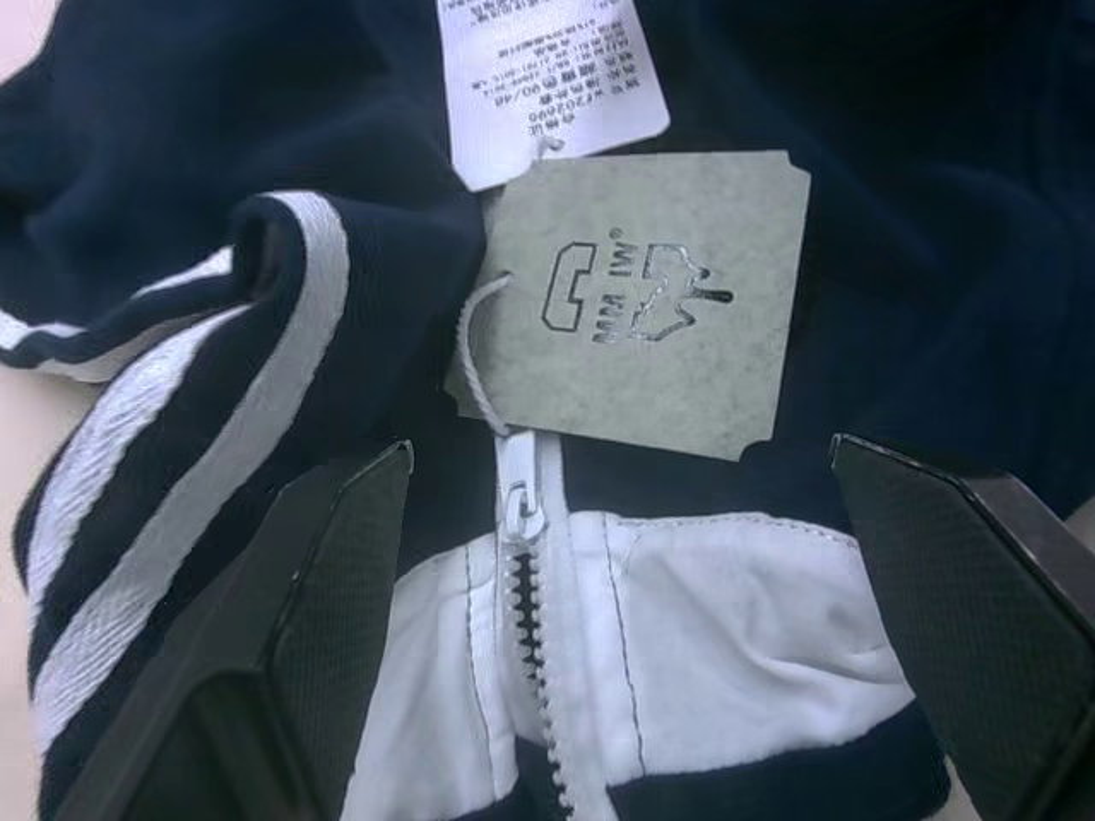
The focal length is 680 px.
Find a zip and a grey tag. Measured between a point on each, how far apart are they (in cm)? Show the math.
Zip: pixel (543, 676), depth ~ 11.4 cm
Grey tag: pixel (637, 307), depth ~ 13.3 cm
Gap in the image plane ~ 6.8 cm
Depth gap = 13.3 - 11.4 = 1.9 cm
Straight-line distance = sqrt(gap in the image plane**2 + depth gap**2) = sqrt(6.8**2 + 1.9**2) = 7.1 cm
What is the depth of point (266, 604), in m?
0.060
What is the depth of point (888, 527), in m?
0.085
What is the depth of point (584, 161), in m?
0.150
